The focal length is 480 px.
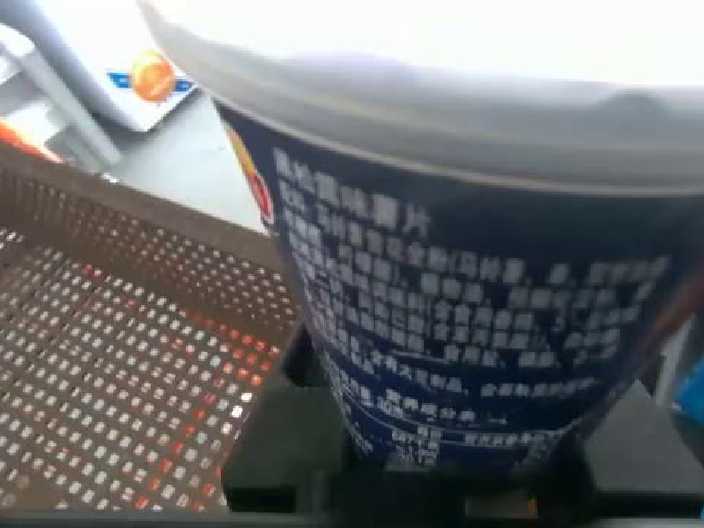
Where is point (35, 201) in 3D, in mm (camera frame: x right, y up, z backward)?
(-221, 44, -358)

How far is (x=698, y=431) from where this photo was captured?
48.2cm

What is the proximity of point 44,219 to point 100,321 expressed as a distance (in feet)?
0.279

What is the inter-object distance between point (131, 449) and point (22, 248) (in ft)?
0.668

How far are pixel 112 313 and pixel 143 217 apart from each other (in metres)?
0.103

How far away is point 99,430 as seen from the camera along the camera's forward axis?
0.322 m

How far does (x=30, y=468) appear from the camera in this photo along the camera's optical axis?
0.315 meters

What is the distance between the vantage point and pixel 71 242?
378 mm

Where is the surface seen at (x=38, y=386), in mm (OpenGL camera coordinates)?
(-212, -84, -345)

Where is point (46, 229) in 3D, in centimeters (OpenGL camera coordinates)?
(-22.9, 2.6, -38.3)

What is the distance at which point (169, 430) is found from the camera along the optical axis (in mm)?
314

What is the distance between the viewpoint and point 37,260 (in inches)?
15.80

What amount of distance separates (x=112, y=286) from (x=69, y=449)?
0.382 ft

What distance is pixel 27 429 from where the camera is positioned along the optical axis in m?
0.331

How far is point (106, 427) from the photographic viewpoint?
32.0 cm

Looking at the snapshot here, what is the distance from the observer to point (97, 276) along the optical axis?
0.384m
